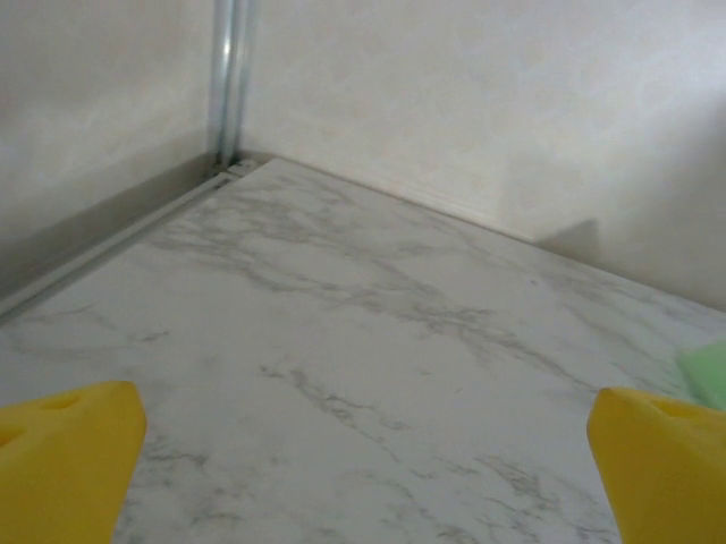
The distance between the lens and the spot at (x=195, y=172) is 545 mm.
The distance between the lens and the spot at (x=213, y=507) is 201 mm.
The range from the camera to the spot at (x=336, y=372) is 287 mm.
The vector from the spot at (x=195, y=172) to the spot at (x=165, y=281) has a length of 267 mm.
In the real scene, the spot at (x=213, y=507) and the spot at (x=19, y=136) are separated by 280 mm, point to point.
